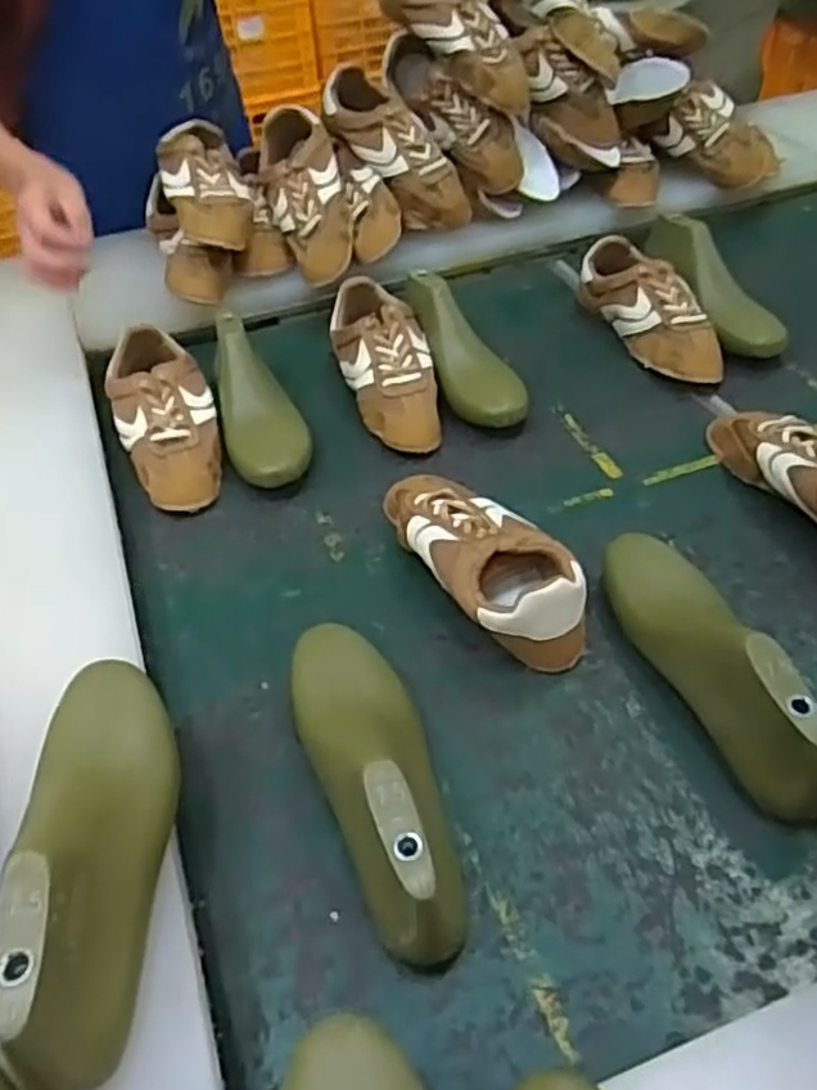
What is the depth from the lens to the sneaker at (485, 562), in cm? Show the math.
Opposite edges: (393, 484), (583, 651)
Real span across the view ≈ 20.4 cm
Span in the image = sqrt((583 - 393)^2 + (651 - 484)^2) = 253 px
Focal length ≈ 850 px
Depth = focal length * real span / span in the image = 850 * 20.4 / 253 = 68.5 cm
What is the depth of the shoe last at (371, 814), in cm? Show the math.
Opposite edges: (317, 625), (452, 959)
Real span across the view ≈ 23.1 cm
Span in the image = sqrt((452 - 317)^2 + (959 - 625)^2) = 360 px
Depth = focal length * real span / span in the image = 850 * 23.1 / 360 = 54.5 cm
